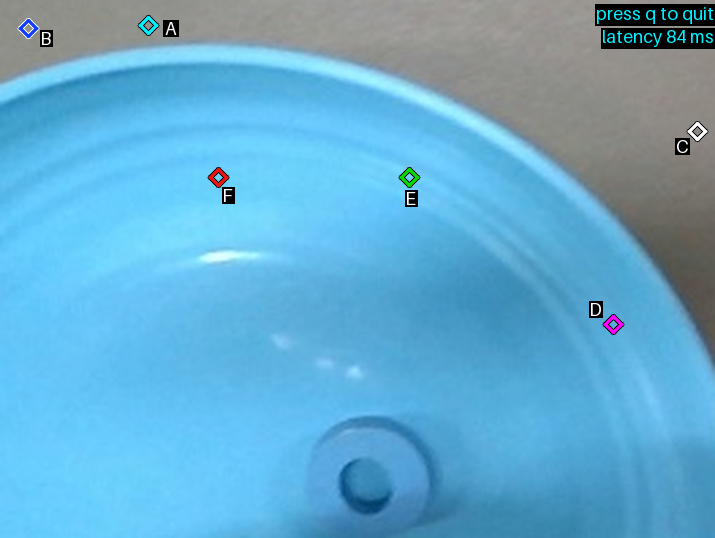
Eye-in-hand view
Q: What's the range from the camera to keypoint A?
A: 214mm
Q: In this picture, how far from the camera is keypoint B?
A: 216mm
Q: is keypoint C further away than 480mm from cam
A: Nope
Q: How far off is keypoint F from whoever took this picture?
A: 207mm
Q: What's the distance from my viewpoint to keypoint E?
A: 199mm
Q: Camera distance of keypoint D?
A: 194mm
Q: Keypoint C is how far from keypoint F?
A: 94mm
